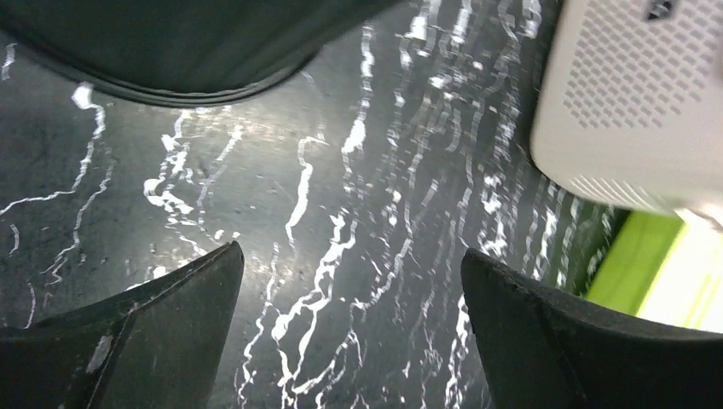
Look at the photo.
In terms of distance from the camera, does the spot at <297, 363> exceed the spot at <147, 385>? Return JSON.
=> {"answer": true}
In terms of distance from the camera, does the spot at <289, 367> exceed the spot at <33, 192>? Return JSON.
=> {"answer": true}
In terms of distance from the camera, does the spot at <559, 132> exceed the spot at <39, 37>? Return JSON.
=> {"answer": true}
